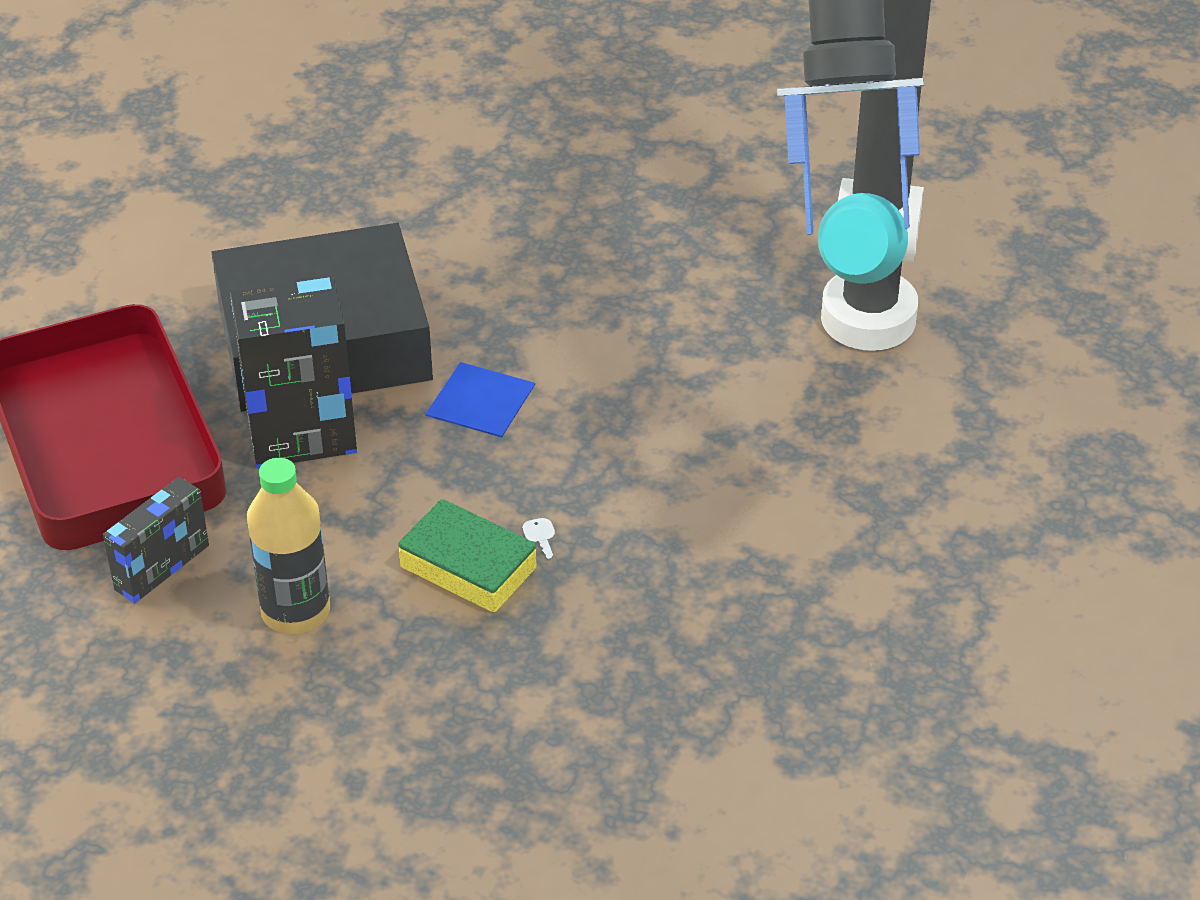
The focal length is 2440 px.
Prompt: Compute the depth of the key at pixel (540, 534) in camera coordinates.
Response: 7.2 ft.

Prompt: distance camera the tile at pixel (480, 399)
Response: 7.7 ft.

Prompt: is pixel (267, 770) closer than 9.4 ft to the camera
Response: Yes.

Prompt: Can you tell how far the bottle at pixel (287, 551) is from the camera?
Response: 6.7 ft.

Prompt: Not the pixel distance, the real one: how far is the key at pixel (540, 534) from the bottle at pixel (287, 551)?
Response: 0.9 ft.

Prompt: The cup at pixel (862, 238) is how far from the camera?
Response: 6.2 ft.

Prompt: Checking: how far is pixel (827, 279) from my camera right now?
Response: 8.1 ft.

